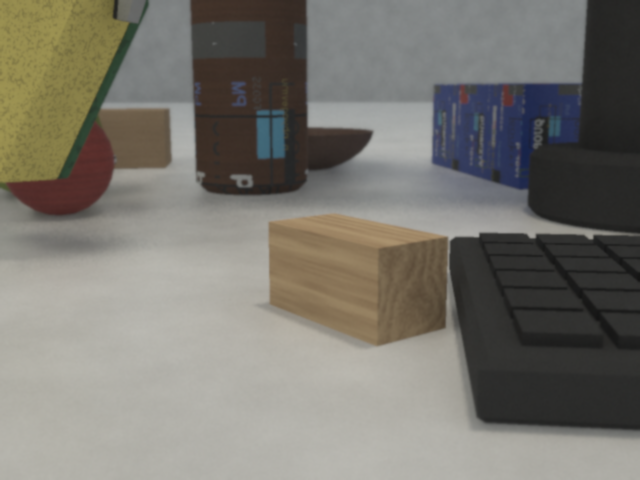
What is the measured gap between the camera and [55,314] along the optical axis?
0.231 meters

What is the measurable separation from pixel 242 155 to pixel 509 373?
34.0 cm

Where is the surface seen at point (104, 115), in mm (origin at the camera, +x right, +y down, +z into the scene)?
(-176, -101, 630)

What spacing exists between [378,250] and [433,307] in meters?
0.028

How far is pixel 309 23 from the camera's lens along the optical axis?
10.622 ft

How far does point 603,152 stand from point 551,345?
0.240 meters

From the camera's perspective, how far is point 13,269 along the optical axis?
28.8 cm

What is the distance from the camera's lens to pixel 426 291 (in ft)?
0.686

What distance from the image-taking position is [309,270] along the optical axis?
0.221m

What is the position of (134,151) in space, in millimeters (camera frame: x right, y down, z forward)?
(-153, -73, 638)

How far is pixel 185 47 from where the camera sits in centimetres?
328.5

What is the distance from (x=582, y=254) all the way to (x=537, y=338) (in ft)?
0.268

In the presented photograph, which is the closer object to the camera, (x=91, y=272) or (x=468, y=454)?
(x=468, y=454)

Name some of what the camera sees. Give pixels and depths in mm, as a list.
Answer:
- box (501,126): 526 mm

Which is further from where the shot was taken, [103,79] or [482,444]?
[103,79]

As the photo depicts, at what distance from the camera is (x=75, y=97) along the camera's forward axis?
0.997 ft

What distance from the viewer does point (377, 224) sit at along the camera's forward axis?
0.754 feet

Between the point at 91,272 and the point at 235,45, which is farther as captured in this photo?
the point at 235,45
